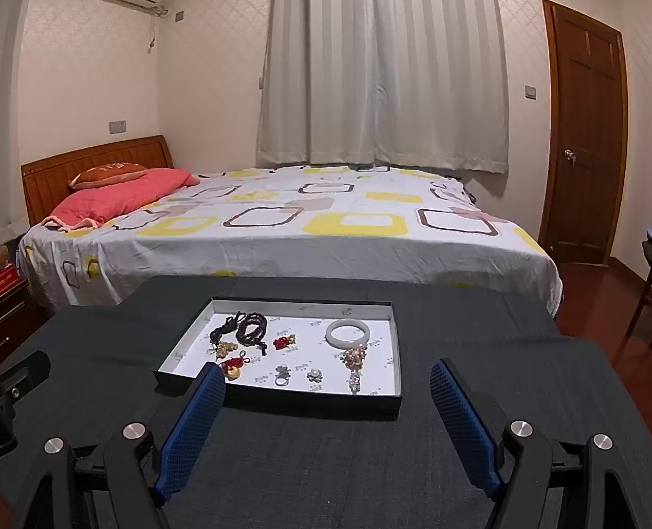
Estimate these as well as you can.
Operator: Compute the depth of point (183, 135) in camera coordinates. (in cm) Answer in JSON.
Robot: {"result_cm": 211.2}
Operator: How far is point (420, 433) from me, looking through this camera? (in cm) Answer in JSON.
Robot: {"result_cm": 30.6}
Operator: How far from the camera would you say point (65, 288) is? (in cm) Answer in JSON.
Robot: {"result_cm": 91.1}
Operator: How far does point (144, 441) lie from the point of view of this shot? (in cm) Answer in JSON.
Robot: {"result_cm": 6.4}
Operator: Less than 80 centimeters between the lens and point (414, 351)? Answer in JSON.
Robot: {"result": true}
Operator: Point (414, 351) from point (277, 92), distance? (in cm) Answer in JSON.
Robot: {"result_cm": 193.7}
